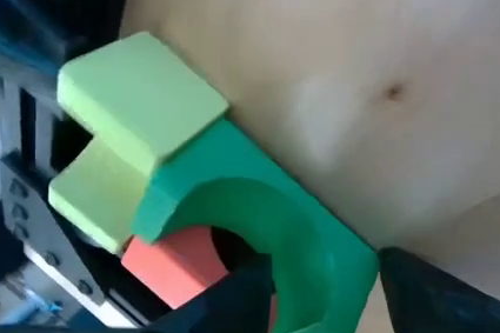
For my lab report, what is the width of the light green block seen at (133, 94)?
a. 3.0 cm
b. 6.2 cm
a. 3.0 cm
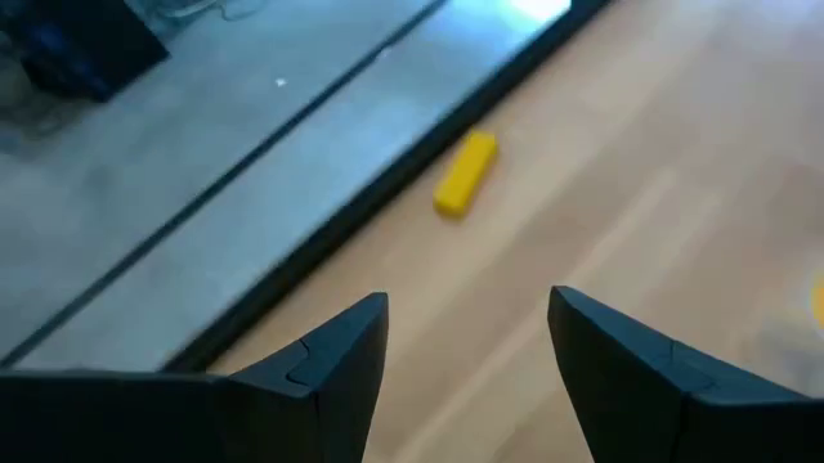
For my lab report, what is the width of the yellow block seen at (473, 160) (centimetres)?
2.9 cm
